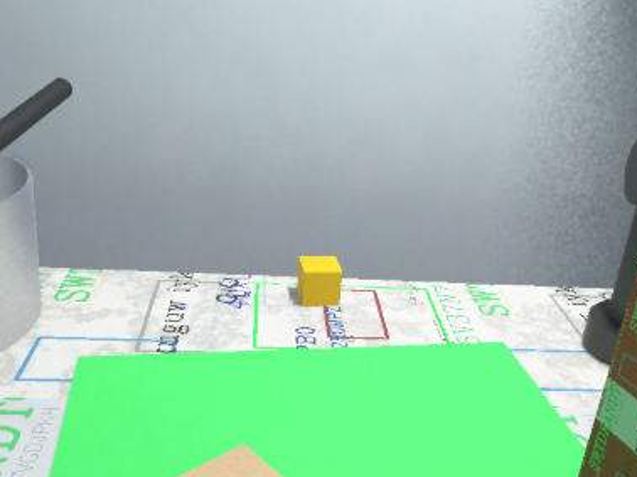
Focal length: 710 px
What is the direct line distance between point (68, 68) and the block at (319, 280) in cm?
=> 39.1
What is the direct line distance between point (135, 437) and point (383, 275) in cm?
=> 51.1
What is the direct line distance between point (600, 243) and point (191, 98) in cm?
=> 55.2
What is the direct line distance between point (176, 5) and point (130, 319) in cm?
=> 36.4
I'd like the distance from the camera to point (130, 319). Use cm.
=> 60.0
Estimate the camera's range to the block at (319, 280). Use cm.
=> 63.4
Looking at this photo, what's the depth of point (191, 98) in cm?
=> 81.9
